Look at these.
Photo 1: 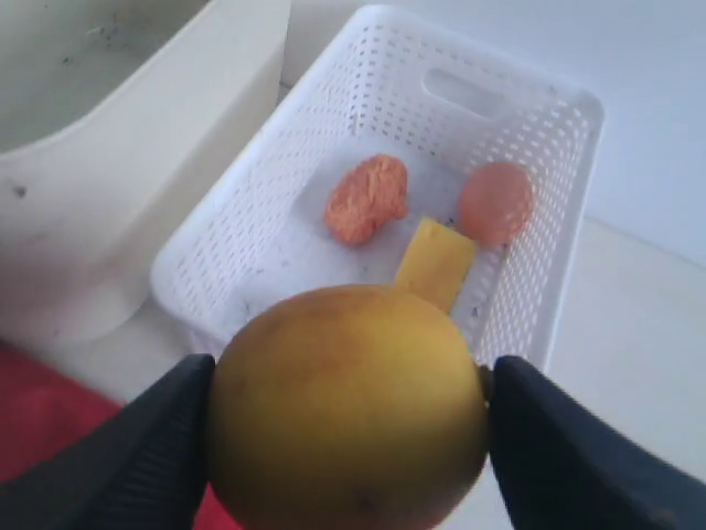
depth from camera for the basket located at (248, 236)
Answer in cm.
Looks like 27.4 centimeters.
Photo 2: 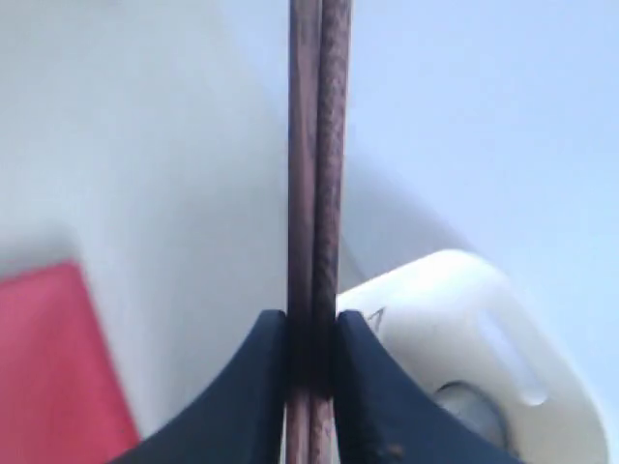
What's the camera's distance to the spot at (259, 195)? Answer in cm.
51.3 centimeters from the camera.
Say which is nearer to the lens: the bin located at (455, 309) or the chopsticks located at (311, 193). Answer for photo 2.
The closer one is the chopsticks.
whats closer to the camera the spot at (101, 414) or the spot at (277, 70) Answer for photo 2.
The spot at (101, 414) is closer.
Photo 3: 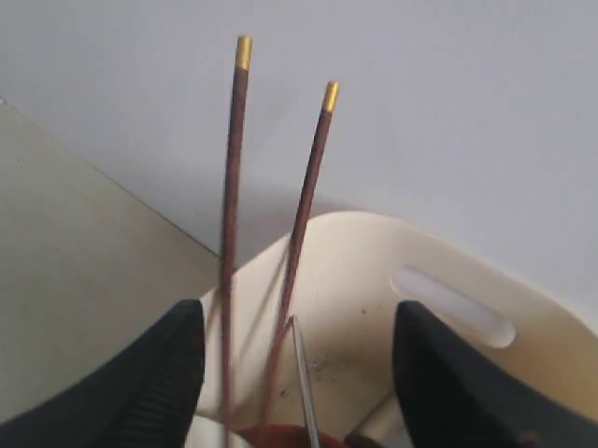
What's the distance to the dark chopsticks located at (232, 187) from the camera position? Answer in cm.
Around 37.5 centimeters.
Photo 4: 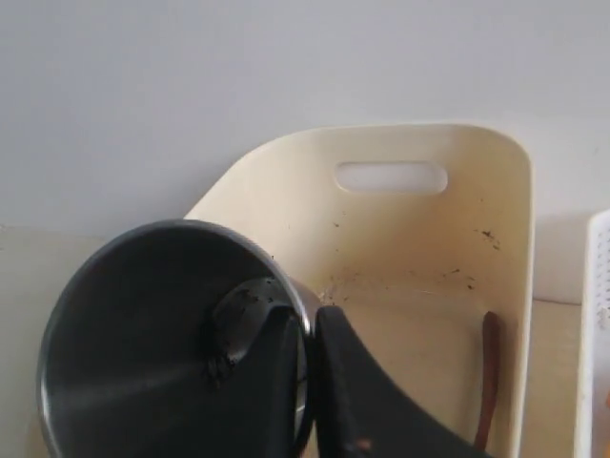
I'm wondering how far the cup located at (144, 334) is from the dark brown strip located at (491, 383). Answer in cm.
It's about 21.8 centimeters.
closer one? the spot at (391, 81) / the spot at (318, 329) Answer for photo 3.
The spot at (391, 81), by the look of it.
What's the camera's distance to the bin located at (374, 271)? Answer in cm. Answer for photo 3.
30.2 centimeters from the camera.
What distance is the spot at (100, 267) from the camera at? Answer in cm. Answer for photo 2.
Maybe 40.1 centimeters.
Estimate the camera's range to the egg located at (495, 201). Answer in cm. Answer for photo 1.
I'd estimate 31.1 centimeters.
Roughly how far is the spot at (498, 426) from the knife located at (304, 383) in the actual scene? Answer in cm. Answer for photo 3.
About 28.0 centimeters, straight-line.
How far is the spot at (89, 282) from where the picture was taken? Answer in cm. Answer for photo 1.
22.2 centimeters, roughly.
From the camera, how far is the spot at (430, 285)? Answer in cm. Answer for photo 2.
The camera is 37.9 centimeters from the spot at (430, 285).
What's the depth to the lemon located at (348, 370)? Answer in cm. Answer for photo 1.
It's roughly 9.1 centimeters from the lens.
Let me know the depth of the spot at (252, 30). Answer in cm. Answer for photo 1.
That's 25.2 centimeters.
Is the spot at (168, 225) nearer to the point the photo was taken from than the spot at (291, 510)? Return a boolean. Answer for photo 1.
false
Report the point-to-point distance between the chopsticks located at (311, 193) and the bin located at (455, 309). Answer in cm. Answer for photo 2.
Somewhere around 32.5 centimeters.
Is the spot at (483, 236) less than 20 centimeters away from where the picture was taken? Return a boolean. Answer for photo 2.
false
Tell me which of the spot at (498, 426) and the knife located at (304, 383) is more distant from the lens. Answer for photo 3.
The knife located at (304, 383) is further away.
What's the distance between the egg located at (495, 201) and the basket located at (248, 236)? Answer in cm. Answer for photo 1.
Around 14.1 centimeters.
